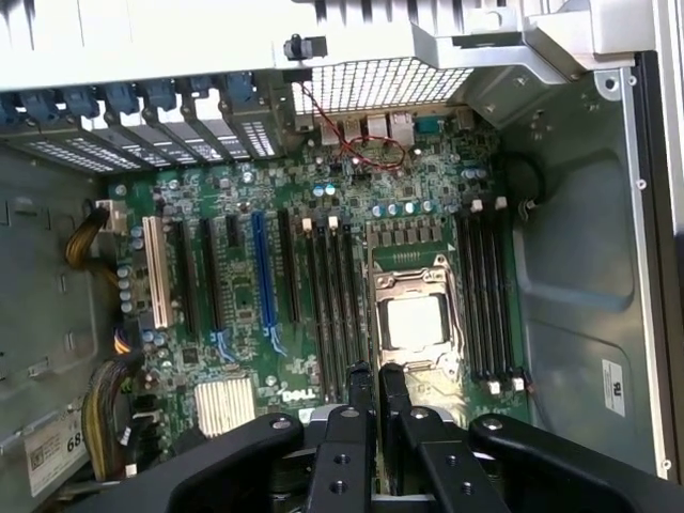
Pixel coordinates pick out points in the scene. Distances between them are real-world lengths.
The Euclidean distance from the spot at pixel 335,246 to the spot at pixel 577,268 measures 0.173 meters.
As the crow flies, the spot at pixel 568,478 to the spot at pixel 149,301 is 0.320 meters.
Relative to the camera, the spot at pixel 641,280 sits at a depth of 0.204 meters.
